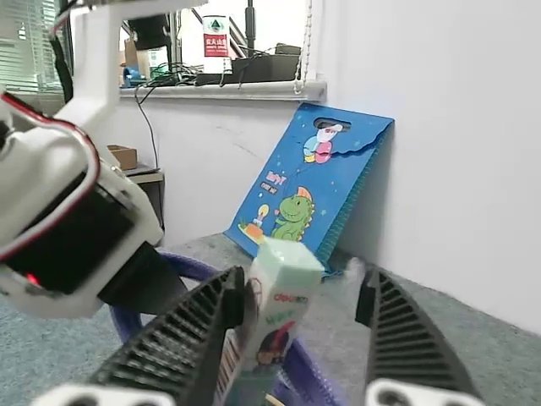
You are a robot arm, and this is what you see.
Estimate the distance between the camera and the eraser at (270, 325). Use a full sentence. The eraser at (270, 325) has a depth from the camera of 12.8 cm.
More than 22 cm between the camera and the spot at pixel (374, 24)? yes
farther from camera: the spot at pixel (524, 126) or the spot at pixel (176, 240)? Use a full sentence. Of the spot at pixel (524, 126) and the spot at pixel (176, 240), the more distant from the viewpoint is the spot at pixel (176, 240).
